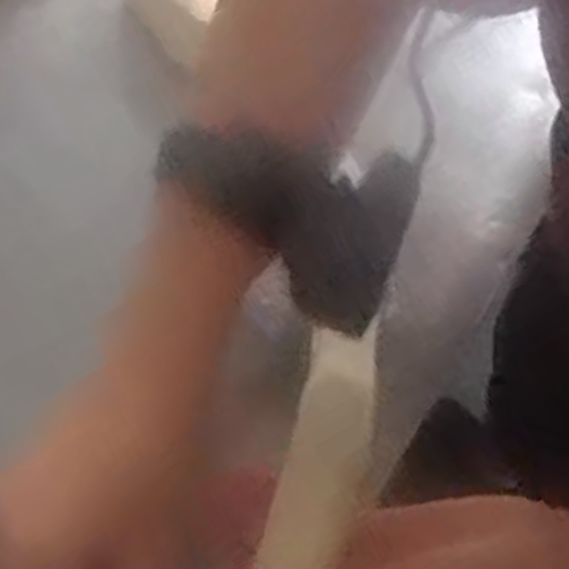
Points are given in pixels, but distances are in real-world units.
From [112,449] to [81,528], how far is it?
0.031 meters

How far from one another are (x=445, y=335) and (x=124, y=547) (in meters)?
0.183

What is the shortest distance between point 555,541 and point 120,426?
6.60 inches

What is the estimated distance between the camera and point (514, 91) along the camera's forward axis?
508 mm

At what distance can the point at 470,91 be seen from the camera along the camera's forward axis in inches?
19.92

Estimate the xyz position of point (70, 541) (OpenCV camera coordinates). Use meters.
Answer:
(-0.083, 0.098, 0.351)

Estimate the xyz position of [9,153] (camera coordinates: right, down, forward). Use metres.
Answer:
(-0.157, -0.075, 0.495)

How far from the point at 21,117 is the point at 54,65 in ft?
0.128

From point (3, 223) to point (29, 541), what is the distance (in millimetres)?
215

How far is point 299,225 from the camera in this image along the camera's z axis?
0.354 metres

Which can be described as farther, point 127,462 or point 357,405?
point 357,405

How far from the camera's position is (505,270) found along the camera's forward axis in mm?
462

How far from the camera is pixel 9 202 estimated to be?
19.69 inches

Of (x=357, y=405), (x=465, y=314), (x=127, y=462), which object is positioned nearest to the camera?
(x=127, y=462)

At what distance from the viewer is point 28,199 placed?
50.3cm

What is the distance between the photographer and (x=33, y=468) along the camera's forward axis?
1.135 ft

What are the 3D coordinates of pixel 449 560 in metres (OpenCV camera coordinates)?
(0.058, 0.096, 0.325)

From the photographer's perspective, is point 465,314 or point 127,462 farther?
point 465,314

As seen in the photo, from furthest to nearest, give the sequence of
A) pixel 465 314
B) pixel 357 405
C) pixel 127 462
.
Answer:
pixel 465 314 > pixel 357 405 > pixel 127 462

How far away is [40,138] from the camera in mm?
502

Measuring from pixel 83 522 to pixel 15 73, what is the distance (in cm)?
27.6

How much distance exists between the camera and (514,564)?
1.064 feet
